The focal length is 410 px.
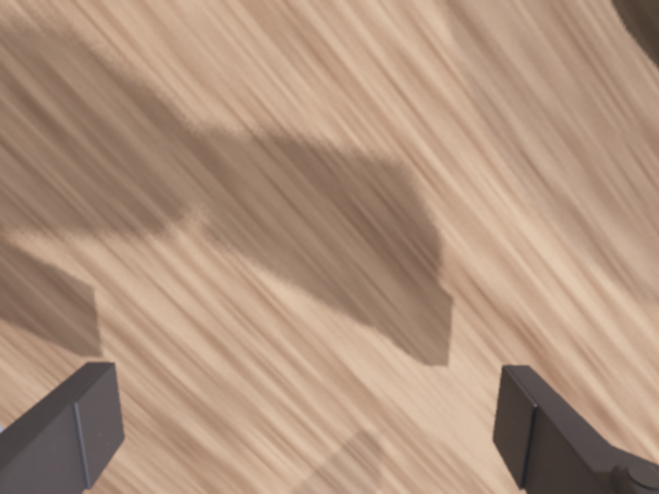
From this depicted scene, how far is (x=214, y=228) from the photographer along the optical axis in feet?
0.380

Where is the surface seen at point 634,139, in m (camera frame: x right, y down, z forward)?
(0.081, -0.029, 0.108)

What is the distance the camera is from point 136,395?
129 mm

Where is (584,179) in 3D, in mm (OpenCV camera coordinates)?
(69, -19, 111)

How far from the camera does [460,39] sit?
103 mm

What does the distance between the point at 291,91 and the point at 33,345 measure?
0.108 m

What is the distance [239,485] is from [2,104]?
0.132 meters

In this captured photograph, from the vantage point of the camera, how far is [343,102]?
0.107 metres

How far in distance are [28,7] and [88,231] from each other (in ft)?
0.189

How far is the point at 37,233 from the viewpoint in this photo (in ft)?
0.384

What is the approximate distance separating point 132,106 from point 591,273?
135mm

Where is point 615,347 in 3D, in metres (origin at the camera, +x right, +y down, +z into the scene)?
(0.086, 0.030, 0.122)

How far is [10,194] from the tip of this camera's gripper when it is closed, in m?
0.100

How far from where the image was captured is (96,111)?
10.9 cm

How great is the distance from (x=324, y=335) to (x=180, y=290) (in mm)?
44

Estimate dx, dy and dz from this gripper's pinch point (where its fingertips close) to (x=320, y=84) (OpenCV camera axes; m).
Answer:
(0.003, -0.081, 0.003)

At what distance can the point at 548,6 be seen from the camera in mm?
101

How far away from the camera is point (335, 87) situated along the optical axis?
106 mm

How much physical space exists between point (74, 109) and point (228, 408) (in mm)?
96

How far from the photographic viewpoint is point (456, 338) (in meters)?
0.122
